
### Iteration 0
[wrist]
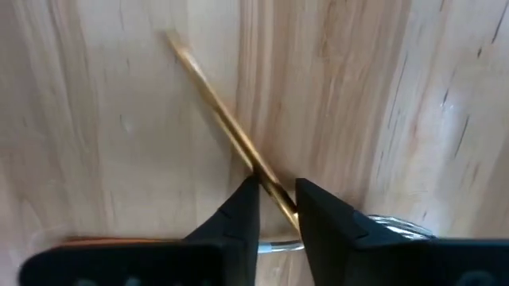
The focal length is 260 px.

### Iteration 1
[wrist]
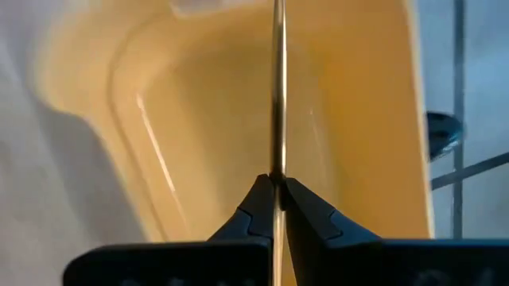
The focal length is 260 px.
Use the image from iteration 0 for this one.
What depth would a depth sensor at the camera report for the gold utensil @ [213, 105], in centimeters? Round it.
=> 9
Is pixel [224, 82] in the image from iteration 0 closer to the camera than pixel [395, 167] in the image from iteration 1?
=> yes
